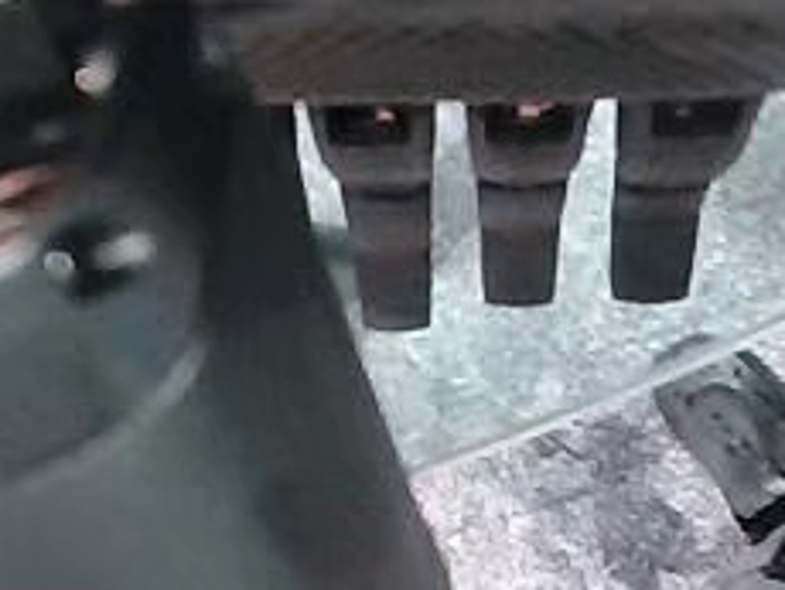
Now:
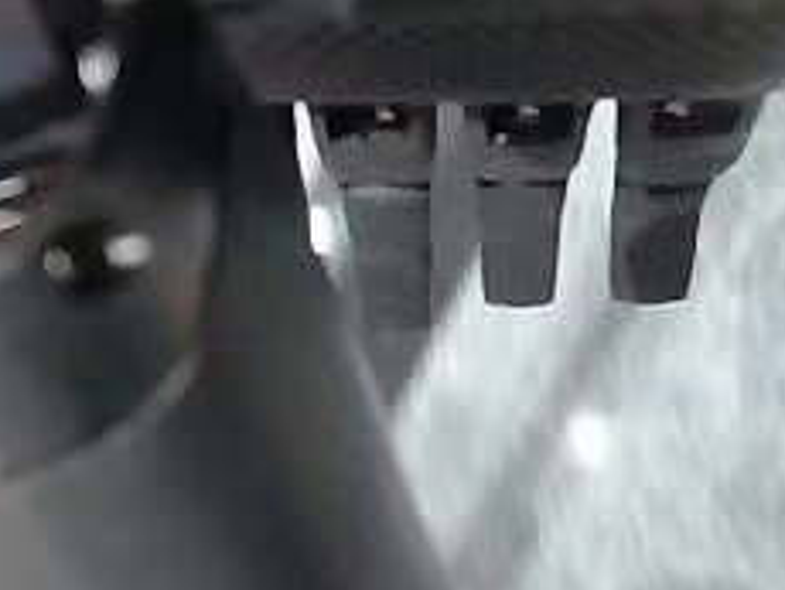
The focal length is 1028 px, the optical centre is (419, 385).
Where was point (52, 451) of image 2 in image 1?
on the gripper
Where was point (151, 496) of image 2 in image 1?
on the gripper
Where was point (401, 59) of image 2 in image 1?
on the gripper
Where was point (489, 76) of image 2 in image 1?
on the gripper
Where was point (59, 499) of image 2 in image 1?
on the gripper
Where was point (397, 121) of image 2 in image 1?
on the gripper
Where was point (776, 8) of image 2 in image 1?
on the gripper
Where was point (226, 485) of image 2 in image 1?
on the gripper
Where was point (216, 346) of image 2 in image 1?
on the gripper
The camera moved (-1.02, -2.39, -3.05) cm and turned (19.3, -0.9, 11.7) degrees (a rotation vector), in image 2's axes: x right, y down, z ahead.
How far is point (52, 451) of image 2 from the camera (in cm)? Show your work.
Same point in image 1: it moves with the camera, so can't triangulate
Estimated depth: about 6.1 cm
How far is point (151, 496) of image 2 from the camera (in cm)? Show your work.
Same point in image 1: it moves with the camera, so can't triangulate
Estimated depth: about 6.5 cm
